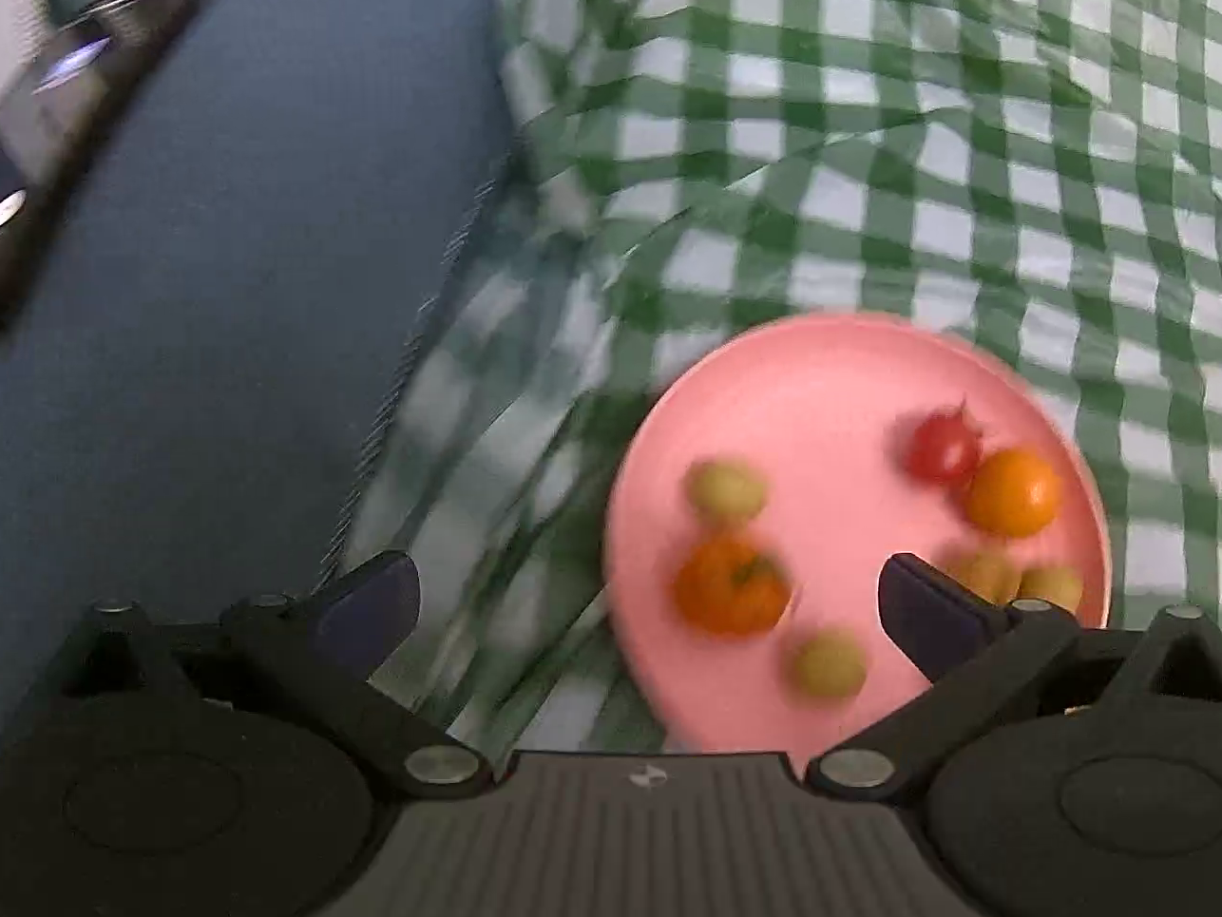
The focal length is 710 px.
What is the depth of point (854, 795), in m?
0.056
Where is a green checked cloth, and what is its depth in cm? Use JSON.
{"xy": [1049, 59], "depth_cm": 38.1}
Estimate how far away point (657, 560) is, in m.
0.244
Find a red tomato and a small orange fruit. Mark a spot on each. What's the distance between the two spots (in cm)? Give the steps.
Red tomato: pixel (944, 449), depth: about 26.0 cm
Small orange fruit: pixel (1012, 492), depth: about 24.4 cm
Gap in the image plane: about 2.9 cm
Depth gap = 26.0 - 24.4 = 1.6 cm
Straight-line distance = sqrt(gap in the image plane^2 + depth gap^2) = sqrt(2.9^2 + 1.6^2) = 3.3 cm
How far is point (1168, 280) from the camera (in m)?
0.333
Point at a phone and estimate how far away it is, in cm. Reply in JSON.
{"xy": [99, 72], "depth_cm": 15.9}
